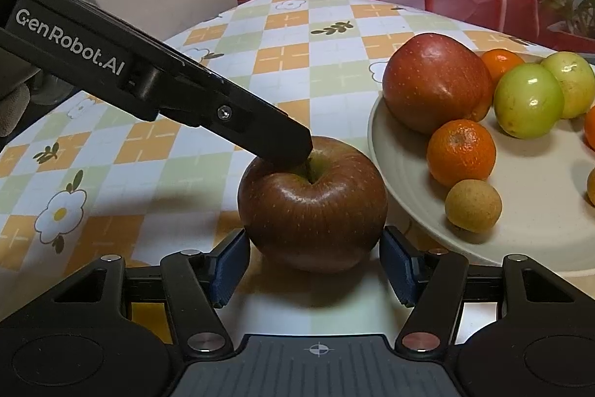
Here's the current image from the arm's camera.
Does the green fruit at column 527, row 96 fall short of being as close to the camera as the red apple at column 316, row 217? yes
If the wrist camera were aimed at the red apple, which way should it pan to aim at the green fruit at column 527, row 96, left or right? right
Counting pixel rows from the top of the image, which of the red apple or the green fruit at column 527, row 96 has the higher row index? the red apple
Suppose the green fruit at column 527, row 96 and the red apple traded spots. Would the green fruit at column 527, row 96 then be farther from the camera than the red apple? no
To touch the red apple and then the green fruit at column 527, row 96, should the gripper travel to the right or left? right
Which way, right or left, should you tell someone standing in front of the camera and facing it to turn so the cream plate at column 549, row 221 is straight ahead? left
